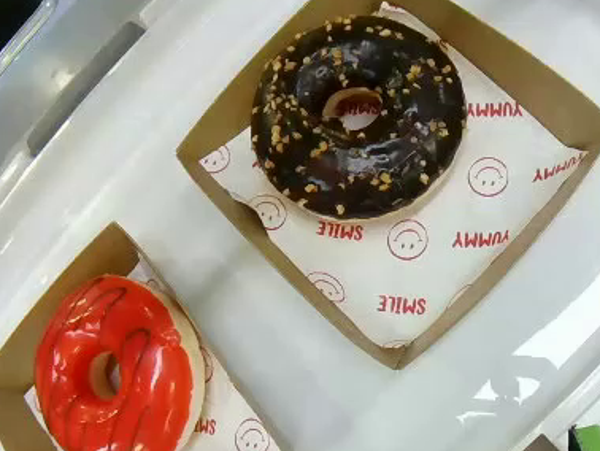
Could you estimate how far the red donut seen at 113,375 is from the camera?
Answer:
0.264 metres
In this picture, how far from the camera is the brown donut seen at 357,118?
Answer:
0.244 metres
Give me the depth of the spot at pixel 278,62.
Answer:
0.240 metres
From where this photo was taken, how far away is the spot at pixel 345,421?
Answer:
0.237 metres
